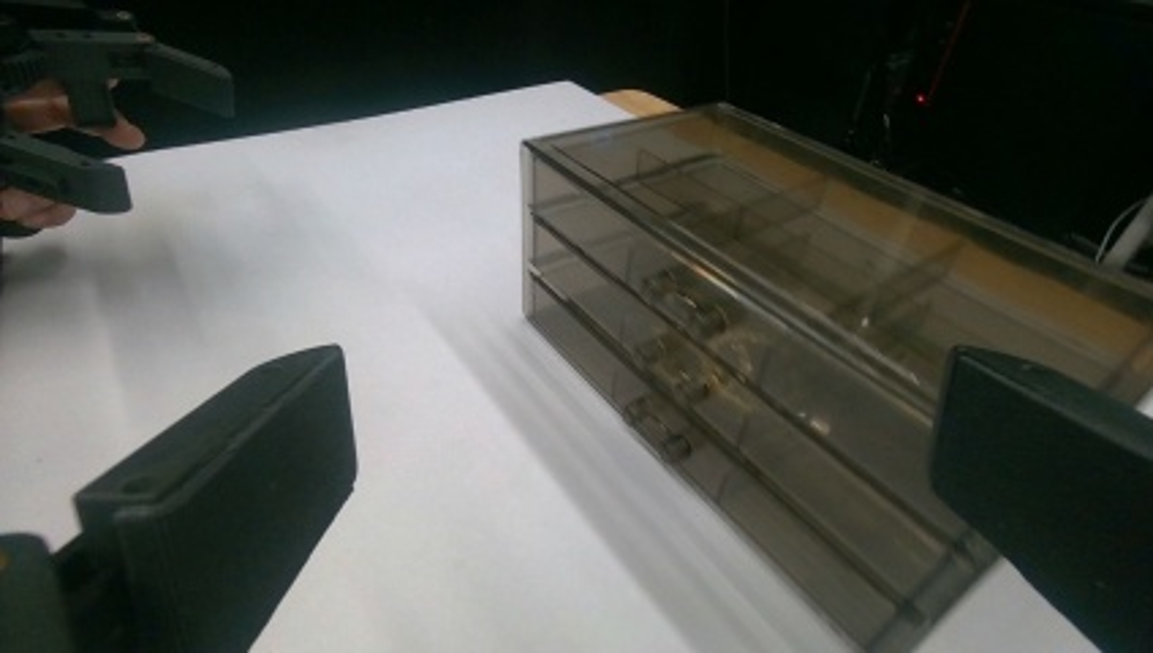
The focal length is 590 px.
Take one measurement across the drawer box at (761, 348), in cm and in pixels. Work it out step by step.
Real size ≈ 16.3 cm
Opposite edges: (661, 457), (913, 186)
Size in the image = √((913 − 661)² + (457 − 186)²) = 370 px
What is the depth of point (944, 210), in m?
0.248
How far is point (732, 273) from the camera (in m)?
0.198
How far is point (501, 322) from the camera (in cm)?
33.7
